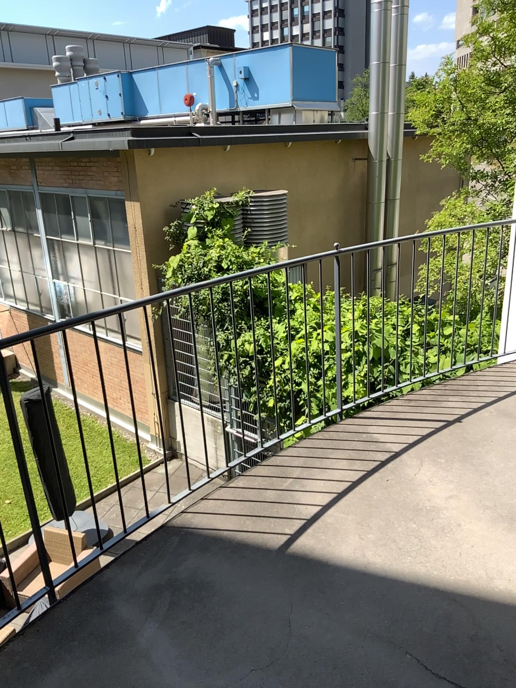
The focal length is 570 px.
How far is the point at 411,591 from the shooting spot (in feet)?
6.92

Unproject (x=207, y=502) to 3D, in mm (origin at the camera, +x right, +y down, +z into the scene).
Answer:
(-234, 779, 2684)

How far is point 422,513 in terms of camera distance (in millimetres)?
2537

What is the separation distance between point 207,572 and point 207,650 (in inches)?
14.4

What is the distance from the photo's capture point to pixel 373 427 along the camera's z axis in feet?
10.8

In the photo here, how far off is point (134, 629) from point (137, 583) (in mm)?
222

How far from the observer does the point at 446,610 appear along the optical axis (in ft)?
6.63

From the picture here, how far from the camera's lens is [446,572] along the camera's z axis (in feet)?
7.19

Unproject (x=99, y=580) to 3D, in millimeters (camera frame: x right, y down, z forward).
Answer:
(-609, 945, 2217)

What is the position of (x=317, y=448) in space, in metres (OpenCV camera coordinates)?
(0.33, 0.61, 3.11)

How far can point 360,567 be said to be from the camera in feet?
7.35

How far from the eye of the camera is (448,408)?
3.49 metres

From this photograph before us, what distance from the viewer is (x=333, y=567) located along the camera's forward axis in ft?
7.37

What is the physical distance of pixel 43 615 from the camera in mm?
2064

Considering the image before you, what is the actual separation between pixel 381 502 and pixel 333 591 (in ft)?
1.99
